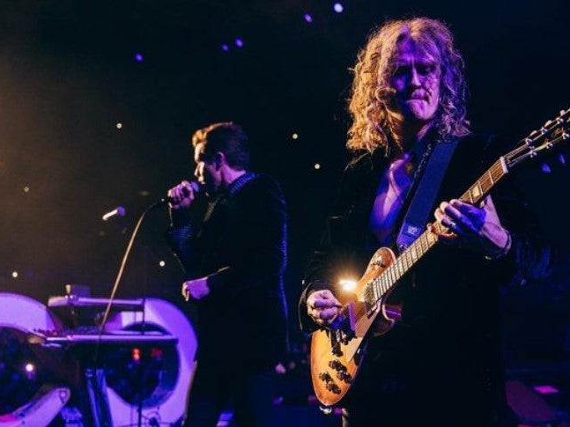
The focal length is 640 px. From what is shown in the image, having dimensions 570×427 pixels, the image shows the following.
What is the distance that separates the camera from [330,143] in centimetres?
925

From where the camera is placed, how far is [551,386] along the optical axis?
8172 mm

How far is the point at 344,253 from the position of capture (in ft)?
7.88

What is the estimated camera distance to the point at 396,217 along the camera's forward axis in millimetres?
2105

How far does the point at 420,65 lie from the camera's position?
2.26m

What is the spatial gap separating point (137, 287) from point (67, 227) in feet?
5.10

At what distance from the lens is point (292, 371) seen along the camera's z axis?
6.73m

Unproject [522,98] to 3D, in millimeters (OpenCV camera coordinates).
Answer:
(3007, -1460, 8118)

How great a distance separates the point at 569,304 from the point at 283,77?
5.18 meters

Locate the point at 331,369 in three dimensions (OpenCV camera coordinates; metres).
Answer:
(0.17, 0.56, 2.29)

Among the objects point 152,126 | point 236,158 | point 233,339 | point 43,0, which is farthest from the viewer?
point 152,126

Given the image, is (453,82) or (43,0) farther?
(43,0)

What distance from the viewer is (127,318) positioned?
5.70 m

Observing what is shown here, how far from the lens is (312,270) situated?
2.57m

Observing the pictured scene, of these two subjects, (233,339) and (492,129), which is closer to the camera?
(233,339)

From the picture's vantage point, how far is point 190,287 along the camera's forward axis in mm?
3433

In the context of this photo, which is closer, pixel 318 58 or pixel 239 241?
pixel 239 241

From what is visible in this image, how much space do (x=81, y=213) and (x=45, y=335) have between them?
16.3 feet

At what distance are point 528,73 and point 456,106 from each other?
608 centimetres

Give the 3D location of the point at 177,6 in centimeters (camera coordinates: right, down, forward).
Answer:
(-126, -243, 746)

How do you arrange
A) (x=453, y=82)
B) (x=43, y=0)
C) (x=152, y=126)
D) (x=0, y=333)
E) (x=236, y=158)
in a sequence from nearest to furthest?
(x=453, y=82)
(x=236, y=158)
(x=0, y=333)
(x=43, y=0)
(x=152, y=126)

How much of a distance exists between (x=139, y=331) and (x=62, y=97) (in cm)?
449

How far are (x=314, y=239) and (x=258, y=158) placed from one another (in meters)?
1.46
